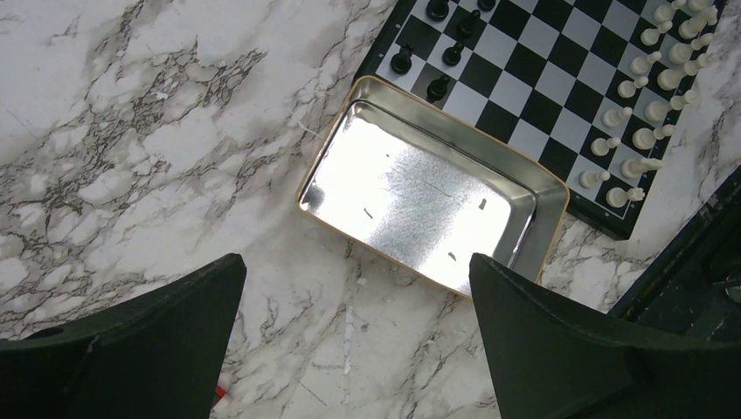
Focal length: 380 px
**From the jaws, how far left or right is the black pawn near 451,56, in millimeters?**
right by 75 mm

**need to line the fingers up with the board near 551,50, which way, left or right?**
right

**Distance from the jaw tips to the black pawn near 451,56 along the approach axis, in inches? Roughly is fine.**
about 9 in

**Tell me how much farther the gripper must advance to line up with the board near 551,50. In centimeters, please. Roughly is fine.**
about 25 cm

